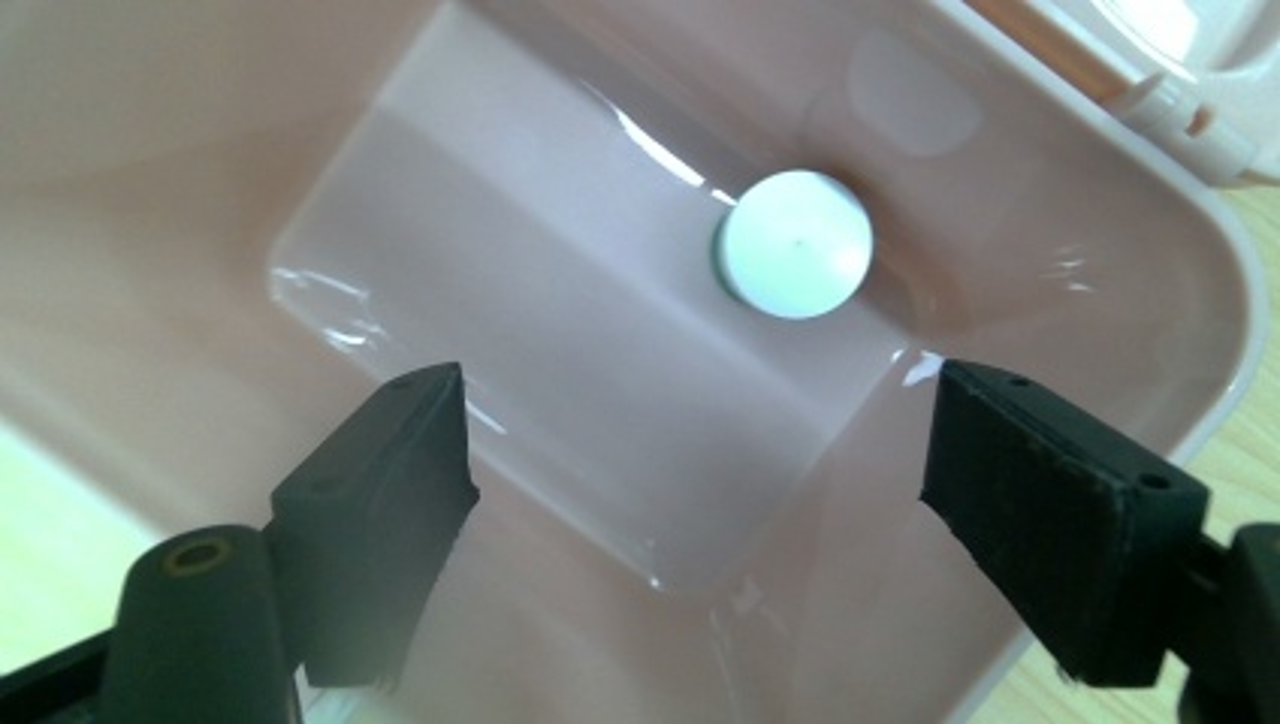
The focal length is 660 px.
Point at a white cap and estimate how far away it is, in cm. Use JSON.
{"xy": [792, 239], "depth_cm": 17.5}
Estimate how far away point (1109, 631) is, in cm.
6.8
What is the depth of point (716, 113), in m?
0.226
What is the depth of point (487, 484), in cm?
24.2
